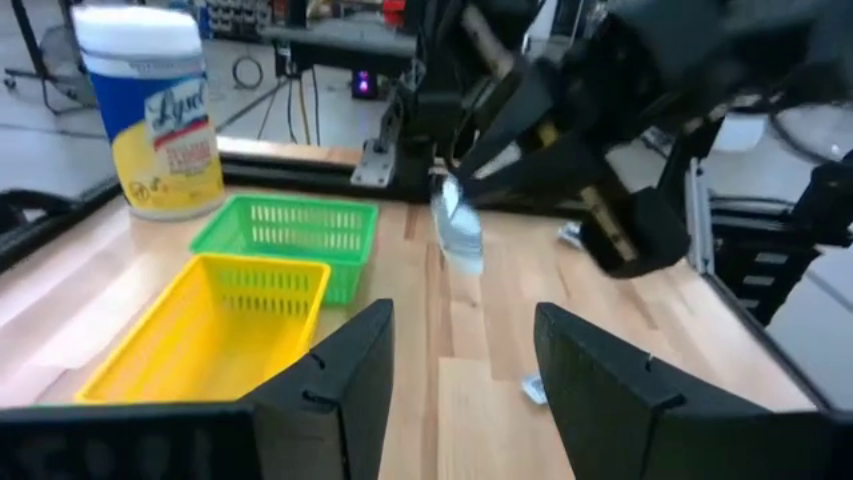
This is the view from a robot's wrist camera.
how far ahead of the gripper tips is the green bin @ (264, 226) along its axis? ~34.8 cm
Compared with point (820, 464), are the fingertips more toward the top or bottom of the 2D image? Top
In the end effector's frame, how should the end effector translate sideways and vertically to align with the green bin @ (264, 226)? Left by 19.1 cm, down by 8.5 cm
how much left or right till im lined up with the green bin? Left by 19.1 cm
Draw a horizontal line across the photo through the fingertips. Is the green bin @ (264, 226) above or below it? Above
